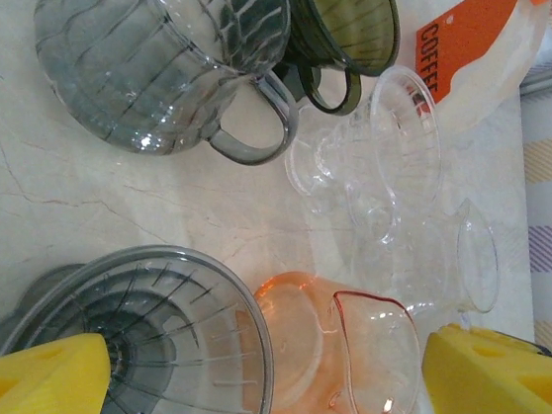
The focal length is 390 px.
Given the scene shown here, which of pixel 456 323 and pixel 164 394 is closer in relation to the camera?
pixel 164 394

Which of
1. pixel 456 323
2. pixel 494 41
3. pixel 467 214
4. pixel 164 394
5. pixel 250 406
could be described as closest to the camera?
pixel 250 406

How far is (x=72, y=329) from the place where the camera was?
0.487ft

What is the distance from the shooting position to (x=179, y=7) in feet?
0.79

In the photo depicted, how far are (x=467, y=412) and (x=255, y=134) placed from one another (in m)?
0.24

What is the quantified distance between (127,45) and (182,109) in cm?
3.7

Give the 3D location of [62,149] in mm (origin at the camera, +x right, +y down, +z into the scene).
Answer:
(-110, -30, 195)

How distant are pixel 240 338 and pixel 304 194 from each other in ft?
0.54

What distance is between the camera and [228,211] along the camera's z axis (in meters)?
0.26

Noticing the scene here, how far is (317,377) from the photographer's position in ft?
0.98

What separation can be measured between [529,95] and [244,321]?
0.88 m

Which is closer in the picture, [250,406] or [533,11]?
[250,406]

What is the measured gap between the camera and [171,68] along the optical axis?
0.516 ft

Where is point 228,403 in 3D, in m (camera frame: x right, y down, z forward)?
(-0.022, 0.090, 0.175)

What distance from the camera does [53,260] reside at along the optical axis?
18.7 centimetres

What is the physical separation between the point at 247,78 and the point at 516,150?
0.73 m

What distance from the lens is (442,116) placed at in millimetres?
446

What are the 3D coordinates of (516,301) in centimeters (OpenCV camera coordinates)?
(38.7, 15.3, 63.2)

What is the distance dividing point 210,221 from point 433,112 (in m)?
0.19

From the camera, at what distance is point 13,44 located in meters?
0.18

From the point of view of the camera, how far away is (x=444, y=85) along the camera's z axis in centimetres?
42.9

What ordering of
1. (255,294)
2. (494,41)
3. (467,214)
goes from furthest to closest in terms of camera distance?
(467,214) → (494,41) → (255,294)

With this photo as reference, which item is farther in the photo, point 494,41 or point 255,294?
point 494,41
